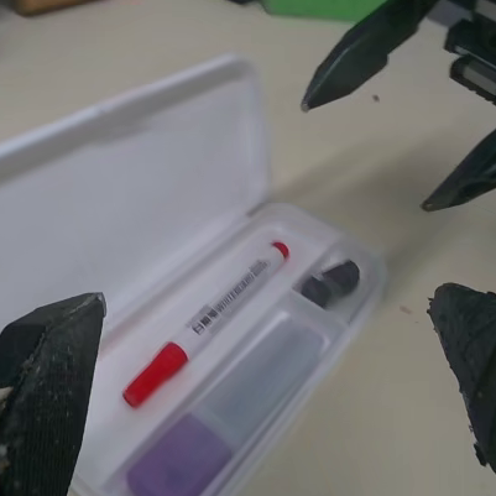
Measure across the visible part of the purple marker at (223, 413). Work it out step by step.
Real span ≈ 2.5 cm
Edges: (205, 397), (249, 437)
Apparent span = √((249 − 205)² + (437 − 397)²) = 59 px
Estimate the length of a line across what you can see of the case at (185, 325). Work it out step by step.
Real span ≈ 16.3 cm
Edges: (51, 123), (268, 450)
Apparent span = √((268 − 51)² + (450 − 123)²) = 392 px
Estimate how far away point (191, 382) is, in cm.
23.0
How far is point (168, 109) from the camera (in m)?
0.239
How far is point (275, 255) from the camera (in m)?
0.290
